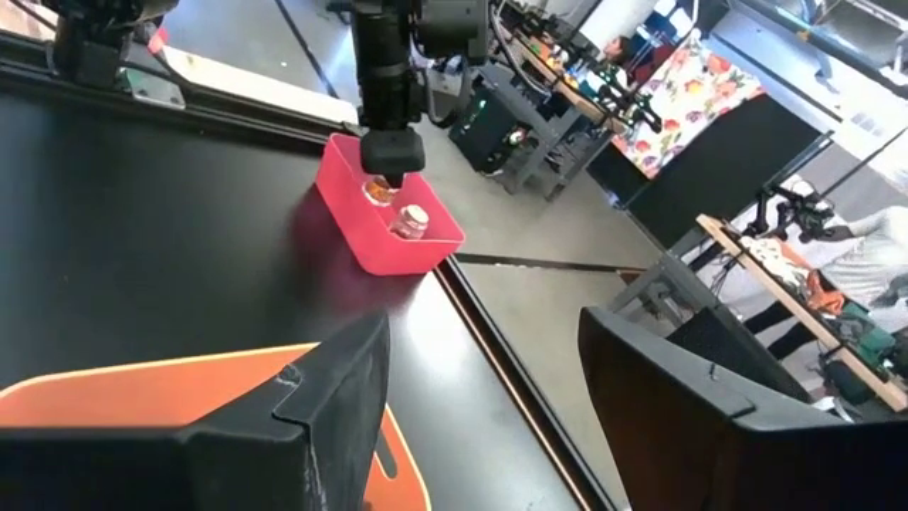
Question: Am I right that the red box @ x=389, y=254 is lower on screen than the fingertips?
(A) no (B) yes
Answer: A

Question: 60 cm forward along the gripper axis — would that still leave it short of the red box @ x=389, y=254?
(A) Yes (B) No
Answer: B

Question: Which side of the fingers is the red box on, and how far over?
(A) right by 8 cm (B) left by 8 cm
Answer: B

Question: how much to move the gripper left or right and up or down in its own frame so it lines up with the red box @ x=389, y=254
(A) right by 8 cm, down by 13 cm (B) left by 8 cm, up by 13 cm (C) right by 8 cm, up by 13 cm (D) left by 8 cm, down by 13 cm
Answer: D

